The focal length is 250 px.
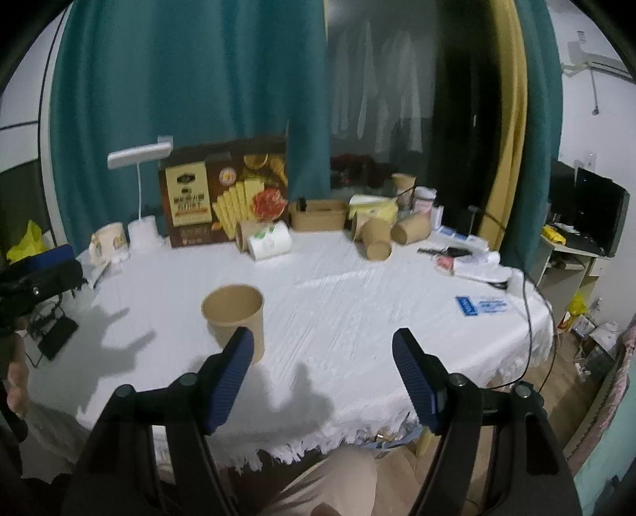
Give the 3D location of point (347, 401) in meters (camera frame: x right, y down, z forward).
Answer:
(0.029, 0.154, 0.244)

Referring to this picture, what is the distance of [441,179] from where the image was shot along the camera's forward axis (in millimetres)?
1128

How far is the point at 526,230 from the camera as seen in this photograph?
749mm

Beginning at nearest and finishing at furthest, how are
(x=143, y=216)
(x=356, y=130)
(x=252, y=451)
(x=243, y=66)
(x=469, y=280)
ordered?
1. (x=252, y=451)
2. (x=469, y=280)
3. (x=243, y=66)
4. (x=143, y=216)
5. (x=356, y=130)

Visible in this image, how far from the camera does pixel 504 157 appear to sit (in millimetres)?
692

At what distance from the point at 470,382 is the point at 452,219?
1.242m

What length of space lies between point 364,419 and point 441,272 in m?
0.350

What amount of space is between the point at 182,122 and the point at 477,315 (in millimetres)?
832

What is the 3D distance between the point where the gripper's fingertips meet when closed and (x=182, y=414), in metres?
0.086

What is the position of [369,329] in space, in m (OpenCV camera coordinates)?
(0.069, 0.094, 0.343)

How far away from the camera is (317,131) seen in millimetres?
584

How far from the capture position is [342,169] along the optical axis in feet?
3.622

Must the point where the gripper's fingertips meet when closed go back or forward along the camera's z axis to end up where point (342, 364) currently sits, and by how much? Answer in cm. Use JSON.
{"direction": "forward", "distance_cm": 16.1}

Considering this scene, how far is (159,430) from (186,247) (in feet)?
1.634

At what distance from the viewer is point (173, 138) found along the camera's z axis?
0.523m

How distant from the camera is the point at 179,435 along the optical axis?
0.159 feet

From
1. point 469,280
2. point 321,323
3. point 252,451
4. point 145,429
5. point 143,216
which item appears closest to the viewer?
point 145,429

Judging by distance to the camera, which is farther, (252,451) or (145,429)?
(252,451)

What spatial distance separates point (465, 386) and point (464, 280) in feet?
1.476

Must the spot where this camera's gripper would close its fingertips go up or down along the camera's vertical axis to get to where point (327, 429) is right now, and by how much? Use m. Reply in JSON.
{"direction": "down", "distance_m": 0.149}

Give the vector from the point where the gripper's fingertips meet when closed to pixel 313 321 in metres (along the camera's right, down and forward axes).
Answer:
(-0.014, 0.048, 0.230)

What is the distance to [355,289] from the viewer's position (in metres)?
0.430

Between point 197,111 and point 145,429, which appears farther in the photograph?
point 197,111

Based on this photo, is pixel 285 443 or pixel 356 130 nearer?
pixel 285 443

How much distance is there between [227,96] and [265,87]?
106mm

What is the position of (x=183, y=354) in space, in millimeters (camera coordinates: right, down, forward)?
(-197, 126, 286)

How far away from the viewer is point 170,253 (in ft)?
1.799
